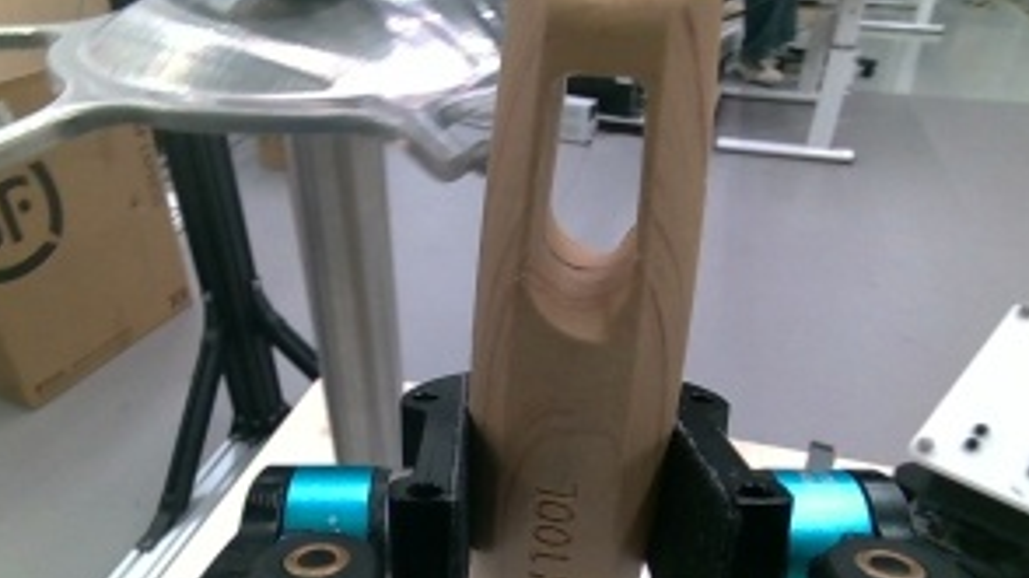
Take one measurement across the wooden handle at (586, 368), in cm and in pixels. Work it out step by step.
Physical size ≈ 2.4 cm
Edge pixels: (475, 357), (680, 379)
Size in the image = sqrt((680 - 475)^2 + (379 - 357)^2) = 206 px
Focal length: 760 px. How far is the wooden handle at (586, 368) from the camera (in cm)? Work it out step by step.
Depth = focal length * physical size / size in the image = 760 * 2.4 / 206 = 8.9 cm
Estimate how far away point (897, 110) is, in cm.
322.6
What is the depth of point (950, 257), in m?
2.189
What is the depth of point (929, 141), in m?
2.926
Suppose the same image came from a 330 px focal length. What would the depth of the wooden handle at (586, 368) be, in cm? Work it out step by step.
Depth = focal length * physical size / size in the image = 330 * 2.4 / 206 = 3.8 cm
